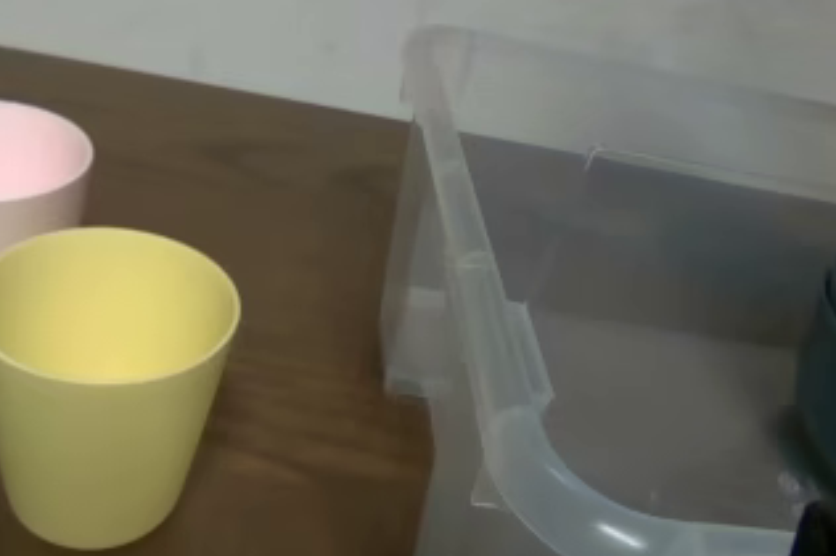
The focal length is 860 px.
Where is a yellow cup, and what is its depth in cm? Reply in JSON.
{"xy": [104, 311], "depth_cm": 29.3}
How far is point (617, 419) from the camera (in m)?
0.385
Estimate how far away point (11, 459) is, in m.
0.254
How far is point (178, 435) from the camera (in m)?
0.260
